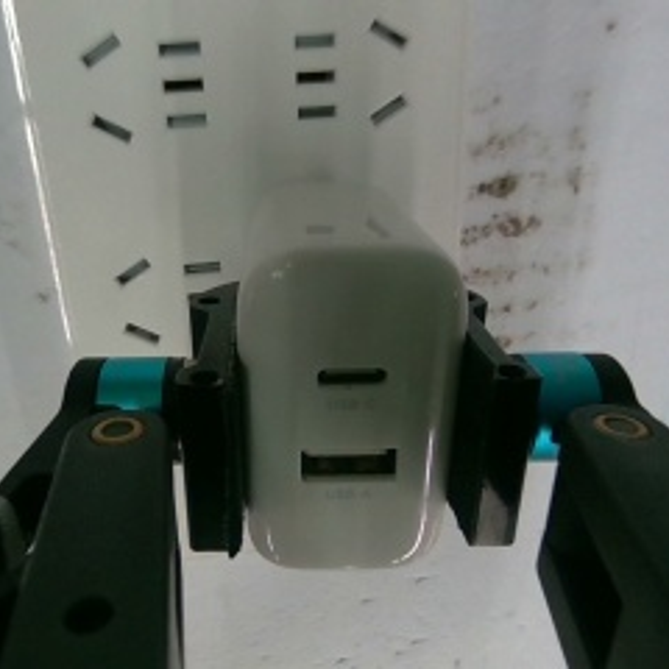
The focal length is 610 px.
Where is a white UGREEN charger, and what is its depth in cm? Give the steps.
Position in the image: (352, 299)
Endpoints: (245, 367), (456, 391)
Size in pixels = sqrt((456 - 245)^2 + (391 - 367)^2) = 212 px
True size ≈ 3.1 cm
Depth = focal length * true size / size in pixels = 610 * 3.1 / 212 = 8.9 cm
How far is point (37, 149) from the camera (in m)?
0.115
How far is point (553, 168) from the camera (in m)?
0.156
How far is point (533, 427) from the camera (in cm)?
8.2
